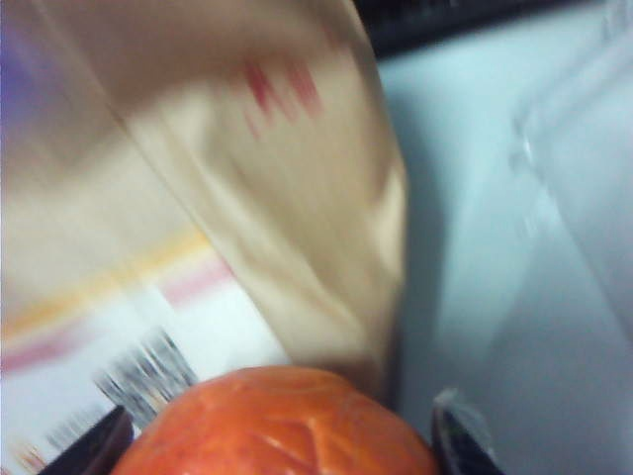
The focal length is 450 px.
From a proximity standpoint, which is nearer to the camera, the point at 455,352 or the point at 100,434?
the point at 100,434

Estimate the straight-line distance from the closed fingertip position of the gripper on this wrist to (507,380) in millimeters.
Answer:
105

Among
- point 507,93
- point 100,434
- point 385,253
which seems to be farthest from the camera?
point 507,93

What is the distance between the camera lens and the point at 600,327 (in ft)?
0.515

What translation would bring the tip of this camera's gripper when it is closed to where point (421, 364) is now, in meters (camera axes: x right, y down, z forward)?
(0.050, 0.016, 0.090)

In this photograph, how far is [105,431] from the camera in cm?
8.6

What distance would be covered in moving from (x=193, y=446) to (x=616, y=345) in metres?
0.143

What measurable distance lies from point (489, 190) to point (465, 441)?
0.452 ft

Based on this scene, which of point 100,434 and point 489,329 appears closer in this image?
point 100,434

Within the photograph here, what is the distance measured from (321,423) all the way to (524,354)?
117 millimetres

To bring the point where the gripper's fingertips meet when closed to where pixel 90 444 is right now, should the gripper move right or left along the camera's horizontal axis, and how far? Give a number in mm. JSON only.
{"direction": "left", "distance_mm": 33}

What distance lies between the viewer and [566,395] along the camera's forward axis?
6.06 inches

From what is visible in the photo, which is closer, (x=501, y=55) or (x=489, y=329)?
(x=489, y=329)

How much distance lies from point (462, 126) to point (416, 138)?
0.024 metres

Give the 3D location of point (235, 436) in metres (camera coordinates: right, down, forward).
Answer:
(-0.014, 0.032, 0.073)

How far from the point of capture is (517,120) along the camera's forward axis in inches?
8.13

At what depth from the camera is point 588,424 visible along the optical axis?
14.7 cm

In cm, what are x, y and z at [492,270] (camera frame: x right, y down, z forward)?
(7.0, 1.4, 18.6)

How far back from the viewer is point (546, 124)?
0.650ft

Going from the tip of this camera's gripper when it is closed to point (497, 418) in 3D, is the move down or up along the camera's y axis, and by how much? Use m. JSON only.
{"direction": "down", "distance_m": 0.028}

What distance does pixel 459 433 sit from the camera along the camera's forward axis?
8.7 cm

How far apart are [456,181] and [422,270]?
0.046 metres

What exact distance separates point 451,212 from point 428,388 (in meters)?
0.078

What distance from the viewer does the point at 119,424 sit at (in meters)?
0.090

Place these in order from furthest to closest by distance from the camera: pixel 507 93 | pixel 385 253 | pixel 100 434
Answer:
pixel 507 93 > pixel 385 253 > pixel 100 434

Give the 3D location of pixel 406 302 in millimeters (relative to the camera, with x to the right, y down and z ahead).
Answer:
(38, 29, 200)

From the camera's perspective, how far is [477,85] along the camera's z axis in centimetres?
22.7
